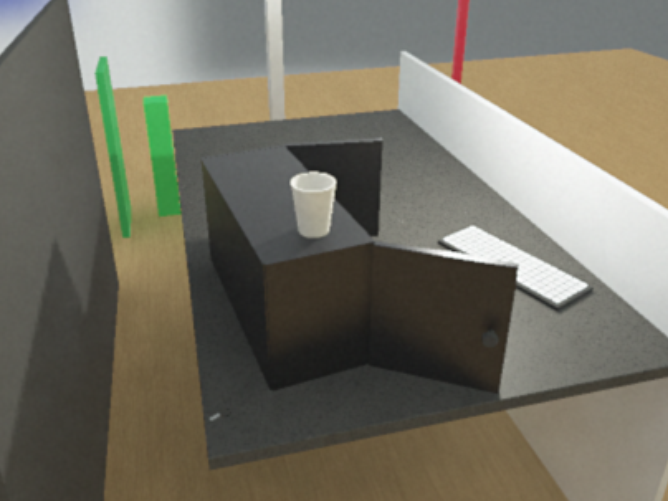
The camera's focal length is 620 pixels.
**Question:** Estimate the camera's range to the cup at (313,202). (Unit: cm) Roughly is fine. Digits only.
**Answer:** 105

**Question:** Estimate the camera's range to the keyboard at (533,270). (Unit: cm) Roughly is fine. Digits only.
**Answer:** 148

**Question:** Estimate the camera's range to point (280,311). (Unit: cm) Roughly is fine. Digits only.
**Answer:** 108

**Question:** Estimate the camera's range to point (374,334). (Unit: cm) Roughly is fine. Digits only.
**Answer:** 118

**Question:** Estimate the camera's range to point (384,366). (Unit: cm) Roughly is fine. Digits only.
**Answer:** 121

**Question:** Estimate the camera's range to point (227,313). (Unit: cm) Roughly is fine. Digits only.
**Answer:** 136

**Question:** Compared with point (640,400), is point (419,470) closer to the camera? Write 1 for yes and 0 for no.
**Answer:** 0

